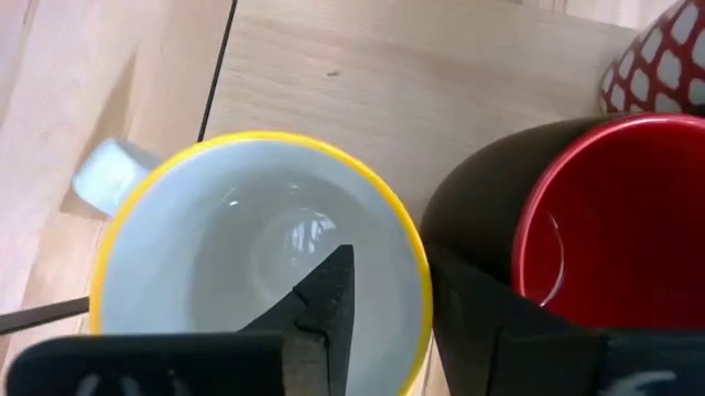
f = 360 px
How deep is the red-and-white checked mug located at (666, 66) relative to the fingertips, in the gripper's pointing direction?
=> 8 cm
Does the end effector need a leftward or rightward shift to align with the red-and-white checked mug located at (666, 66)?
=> right
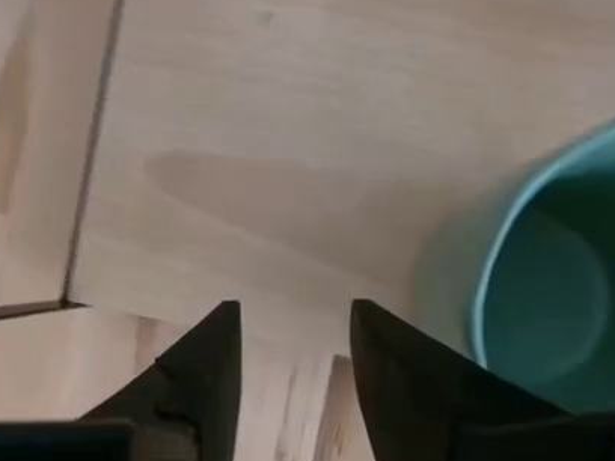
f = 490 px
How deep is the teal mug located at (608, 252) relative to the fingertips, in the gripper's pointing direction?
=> 7 cm
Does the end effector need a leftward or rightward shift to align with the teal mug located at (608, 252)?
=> right
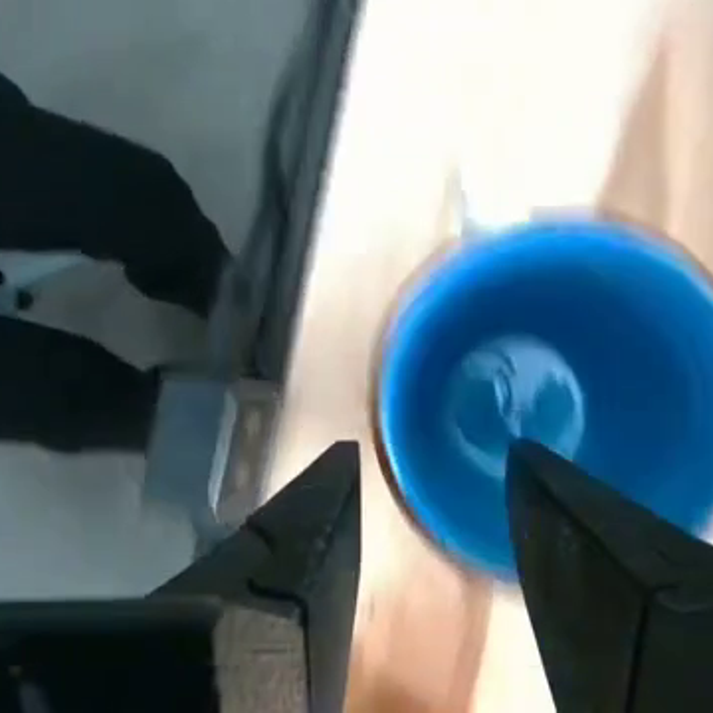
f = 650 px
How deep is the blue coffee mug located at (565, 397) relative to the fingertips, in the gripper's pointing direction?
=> 11 cm
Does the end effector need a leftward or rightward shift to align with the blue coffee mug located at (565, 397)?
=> right
